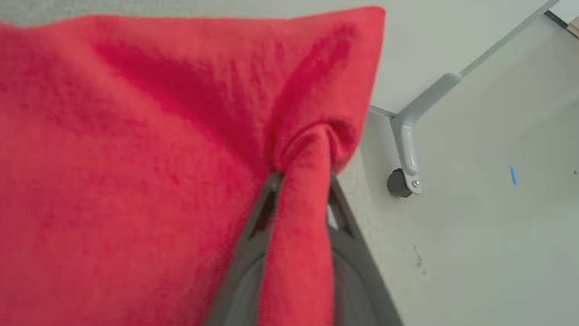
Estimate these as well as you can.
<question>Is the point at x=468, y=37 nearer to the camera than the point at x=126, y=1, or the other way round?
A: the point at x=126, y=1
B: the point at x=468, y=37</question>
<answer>A</answer>
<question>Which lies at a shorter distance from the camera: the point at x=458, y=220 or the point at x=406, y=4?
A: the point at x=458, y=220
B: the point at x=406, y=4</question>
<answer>B</answer>
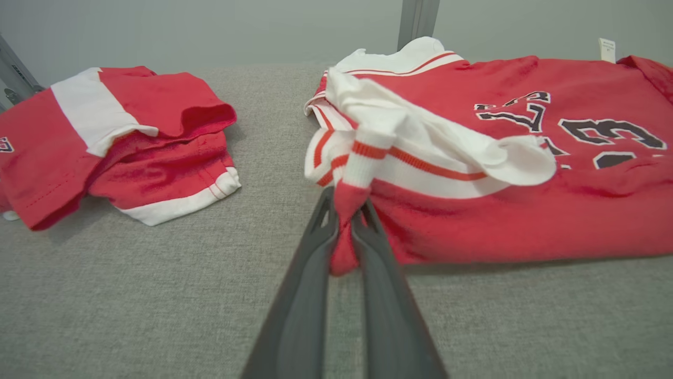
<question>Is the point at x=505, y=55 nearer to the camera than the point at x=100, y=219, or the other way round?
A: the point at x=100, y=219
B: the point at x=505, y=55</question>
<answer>A</answer>
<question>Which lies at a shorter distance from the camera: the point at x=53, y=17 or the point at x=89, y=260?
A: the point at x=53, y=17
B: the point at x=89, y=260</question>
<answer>B</answer>
